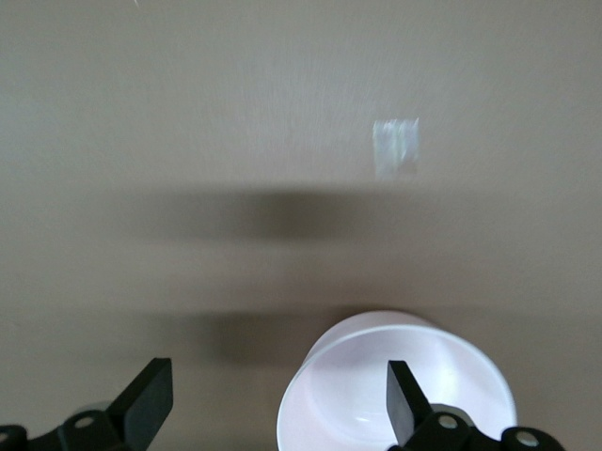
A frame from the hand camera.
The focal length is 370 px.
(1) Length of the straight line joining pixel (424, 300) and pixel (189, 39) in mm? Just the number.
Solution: 195
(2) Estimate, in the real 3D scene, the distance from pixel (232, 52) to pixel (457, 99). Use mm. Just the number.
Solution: 121
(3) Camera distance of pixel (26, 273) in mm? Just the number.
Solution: 220
